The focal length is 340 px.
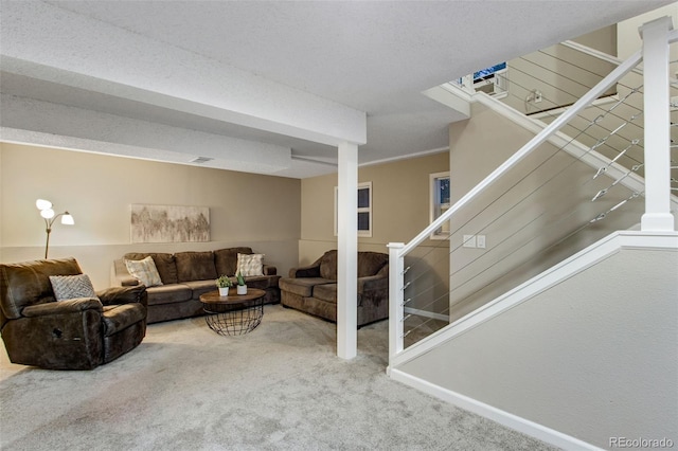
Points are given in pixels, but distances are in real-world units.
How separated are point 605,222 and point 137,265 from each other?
5371 mm

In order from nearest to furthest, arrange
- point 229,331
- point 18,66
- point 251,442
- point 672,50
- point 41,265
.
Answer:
point 18,66 → point 251,442 → point 672,50 → point 41,265 → point 229,331

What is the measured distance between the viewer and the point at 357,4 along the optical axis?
5.63ft

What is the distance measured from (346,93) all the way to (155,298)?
11.9 feet

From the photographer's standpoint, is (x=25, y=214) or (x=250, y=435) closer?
(x=250, y=435)

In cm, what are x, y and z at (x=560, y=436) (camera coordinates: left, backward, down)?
(-129, -200, 123)

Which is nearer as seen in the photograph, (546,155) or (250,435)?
(250,435)

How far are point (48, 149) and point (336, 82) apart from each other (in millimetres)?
4283

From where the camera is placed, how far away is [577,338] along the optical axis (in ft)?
6.38

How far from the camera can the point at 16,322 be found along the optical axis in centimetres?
312

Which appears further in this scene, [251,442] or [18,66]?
[251,442]

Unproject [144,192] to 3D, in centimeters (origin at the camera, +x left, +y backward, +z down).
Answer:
(303, -536, -52)

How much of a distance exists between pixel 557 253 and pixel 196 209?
5210 millimetres

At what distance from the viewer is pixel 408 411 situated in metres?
2.41

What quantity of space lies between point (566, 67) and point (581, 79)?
8.3 inches

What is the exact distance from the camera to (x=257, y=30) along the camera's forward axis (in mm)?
1942

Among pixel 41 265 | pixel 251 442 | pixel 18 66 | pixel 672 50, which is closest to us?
pixel 18 66

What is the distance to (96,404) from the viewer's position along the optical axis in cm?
252

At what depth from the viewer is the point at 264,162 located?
451cm

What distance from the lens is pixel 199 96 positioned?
87.5 inches

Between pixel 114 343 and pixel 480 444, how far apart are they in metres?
3.28

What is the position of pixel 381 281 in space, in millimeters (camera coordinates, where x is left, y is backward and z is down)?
(-581, -4656, 753)

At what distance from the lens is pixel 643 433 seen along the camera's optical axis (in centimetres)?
176
